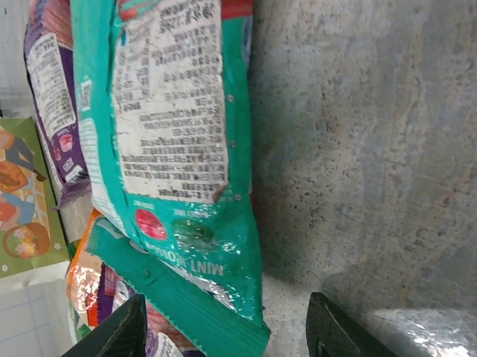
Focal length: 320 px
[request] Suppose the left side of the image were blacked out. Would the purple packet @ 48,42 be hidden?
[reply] yes
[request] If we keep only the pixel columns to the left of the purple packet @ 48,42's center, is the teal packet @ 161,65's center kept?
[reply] no
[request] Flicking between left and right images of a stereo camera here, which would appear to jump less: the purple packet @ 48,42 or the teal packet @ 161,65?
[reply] the purple packet
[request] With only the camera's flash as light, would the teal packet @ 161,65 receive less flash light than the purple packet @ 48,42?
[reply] no
